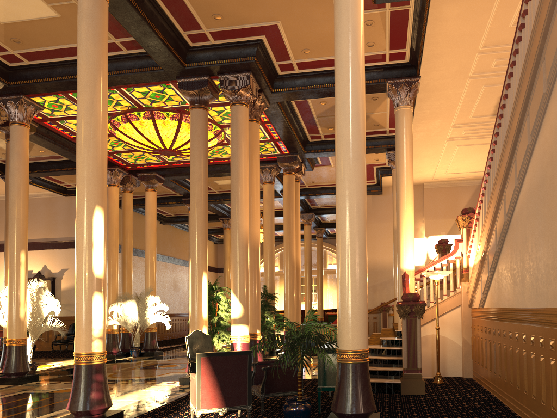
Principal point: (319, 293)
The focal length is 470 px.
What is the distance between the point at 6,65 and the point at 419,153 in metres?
11.1

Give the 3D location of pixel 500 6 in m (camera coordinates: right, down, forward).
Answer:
(2.99, -4.74, 7.82)

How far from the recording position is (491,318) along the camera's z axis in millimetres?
7343

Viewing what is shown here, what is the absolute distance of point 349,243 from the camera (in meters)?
5.22

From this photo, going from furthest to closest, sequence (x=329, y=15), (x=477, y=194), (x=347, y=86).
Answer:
1. (x=477, y=194)
2. (x=329, y=15)
3. (x=347, y=86)

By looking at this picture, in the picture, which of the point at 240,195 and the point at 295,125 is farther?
the point at 295,125

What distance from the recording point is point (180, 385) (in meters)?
8.91

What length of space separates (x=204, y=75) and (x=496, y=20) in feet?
17.5

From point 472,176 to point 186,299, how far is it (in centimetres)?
1673

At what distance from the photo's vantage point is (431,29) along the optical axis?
843cm

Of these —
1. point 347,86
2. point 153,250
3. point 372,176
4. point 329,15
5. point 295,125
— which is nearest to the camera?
point 347,86

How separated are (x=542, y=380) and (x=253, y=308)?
6.07m

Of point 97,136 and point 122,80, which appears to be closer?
point 97,136

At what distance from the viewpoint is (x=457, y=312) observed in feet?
30.5

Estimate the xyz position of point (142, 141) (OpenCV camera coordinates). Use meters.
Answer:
(-4.42, -3.82, 11.90)

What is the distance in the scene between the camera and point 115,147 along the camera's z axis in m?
13.6

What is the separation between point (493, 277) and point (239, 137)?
17.5 ft

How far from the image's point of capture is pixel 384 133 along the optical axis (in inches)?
515

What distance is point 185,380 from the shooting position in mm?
8922

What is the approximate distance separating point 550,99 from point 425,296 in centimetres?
511

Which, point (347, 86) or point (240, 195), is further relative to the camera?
point (240, 195)

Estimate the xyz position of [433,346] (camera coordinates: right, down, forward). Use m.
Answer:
(2.34, 1.06, 9.33)

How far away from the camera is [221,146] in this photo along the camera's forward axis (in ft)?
45.0
